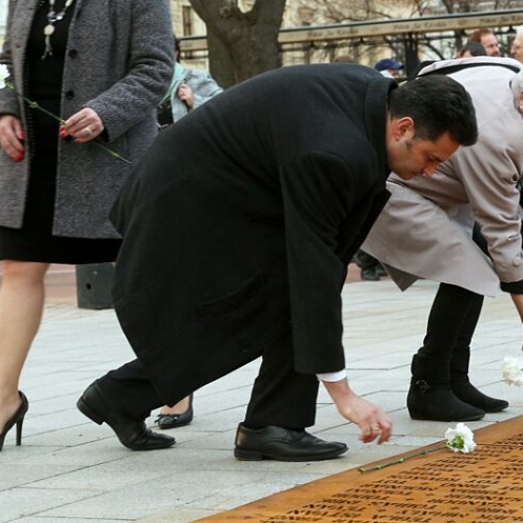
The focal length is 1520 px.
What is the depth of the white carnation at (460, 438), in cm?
464.5
